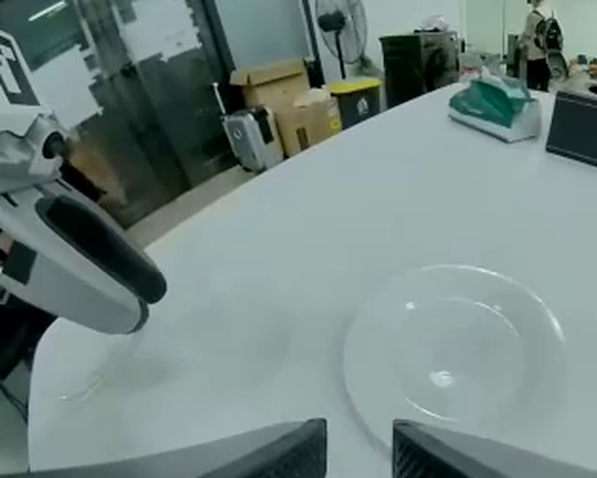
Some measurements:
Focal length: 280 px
how far away is the plate located at (450, 352) from the camera in this shot
Answer in m. Use a full sentence.
=> The distance between the lens and the plate located at (450, 352) is 0.17m.
how far away is point (358, 172) from the camera in this shot
Answer in m. Use a full sentence.
=> The distance between the lens and point (358, 172) is 0.41m.
how far away is point (414, 76) from the camera in this shot
Answer in m. Use a full sentence.
=> The distance between the lens and point (414, 76) is 2.38m.
how far away is point (346, 244) from the camera in this shot
Answer in m. Use a full sentence.
=> The distance between the lens and point (346, 244) is 0.29m.
